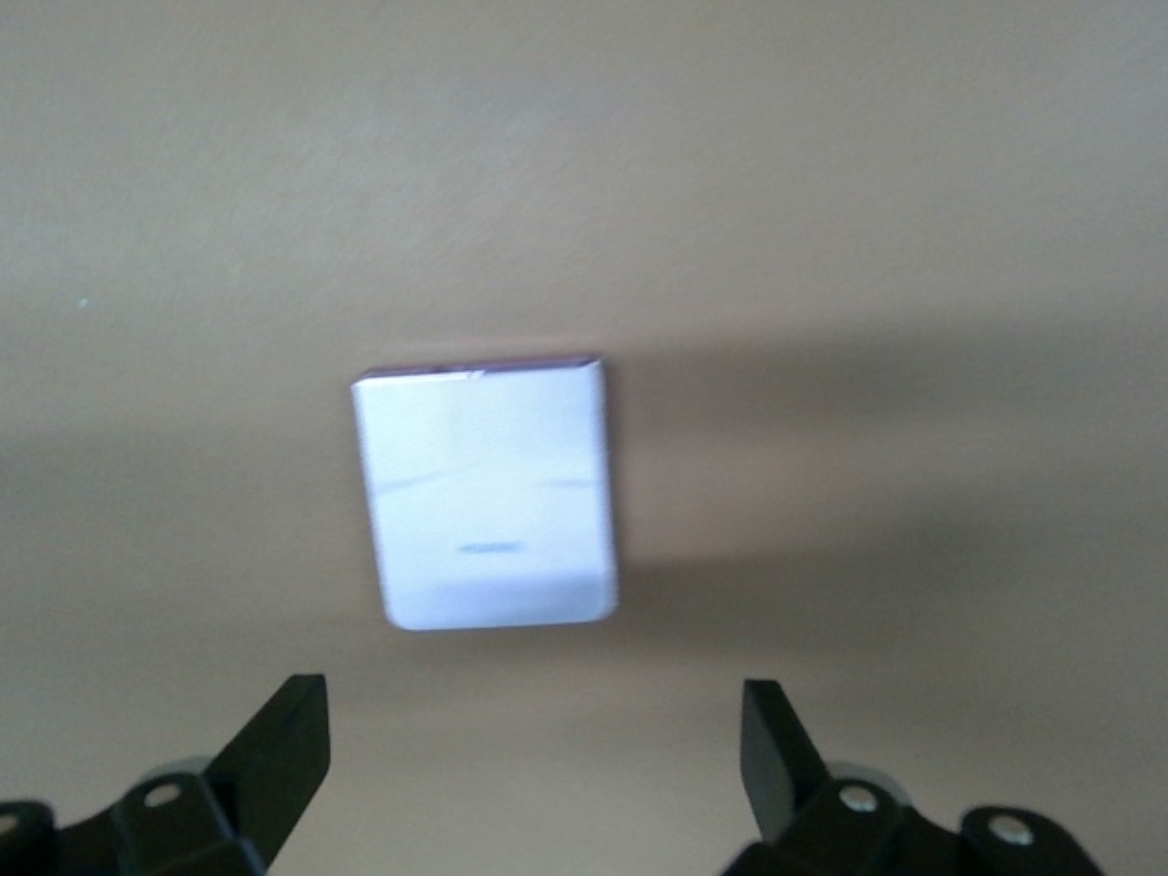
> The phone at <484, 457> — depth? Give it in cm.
Roughly 21.5 centimetres.
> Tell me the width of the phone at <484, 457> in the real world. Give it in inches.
Roughly 2.9 inches.
